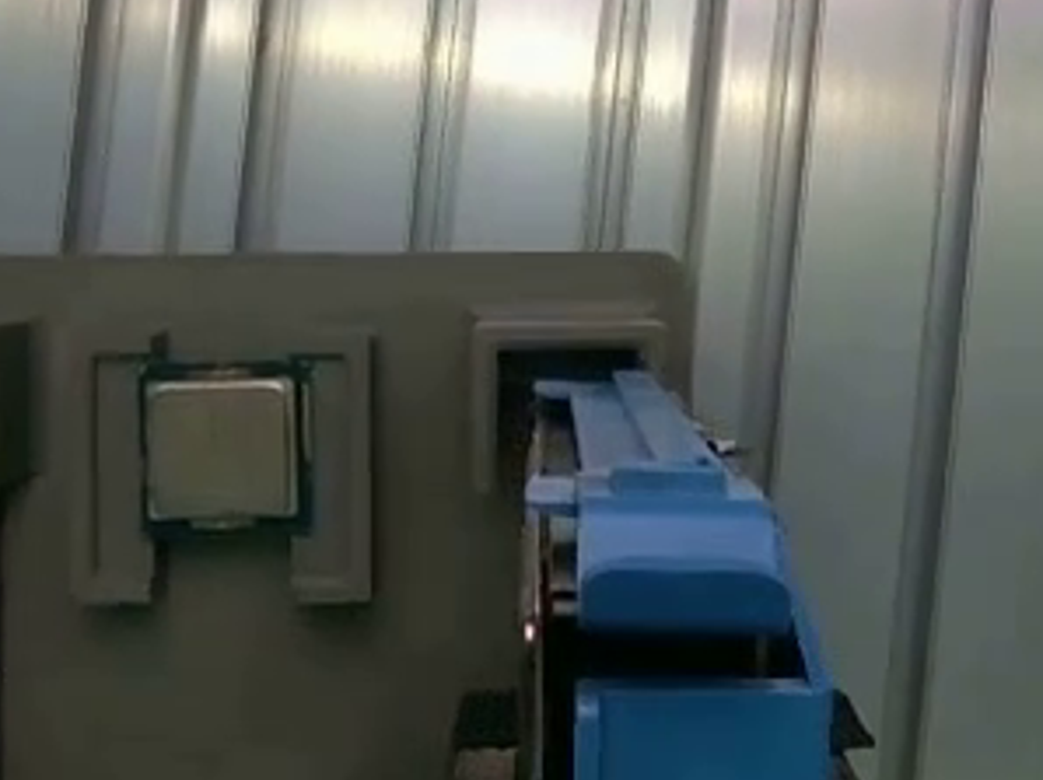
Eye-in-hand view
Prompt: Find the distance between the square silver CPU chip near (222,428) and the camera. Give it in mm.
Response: The depth is 299 mm.

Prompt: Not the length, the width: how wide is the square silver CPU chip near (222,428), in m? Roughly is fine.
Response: About 0.03 m across.

